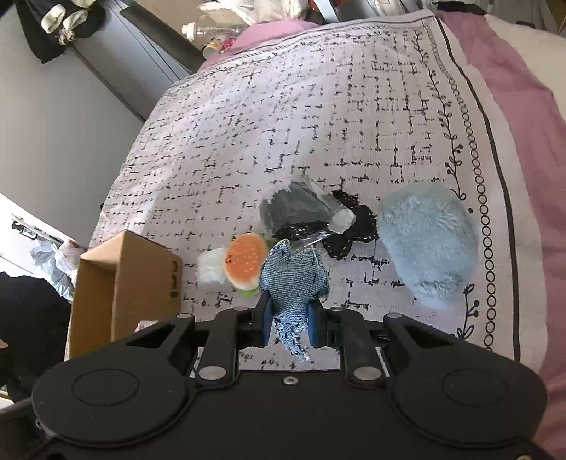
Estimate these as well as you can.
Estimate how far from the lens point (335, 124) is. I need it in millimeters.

Estimated at 304 mm.

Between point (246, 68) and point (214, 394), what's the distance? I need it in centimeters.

I get 60.0 cm.

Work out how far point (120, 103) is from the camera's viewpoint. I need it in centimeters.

Estimated at 128.9 cm.

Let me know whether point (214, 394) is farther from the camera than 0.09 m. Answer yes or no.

no

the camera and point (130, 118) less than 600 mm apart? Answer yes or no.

no

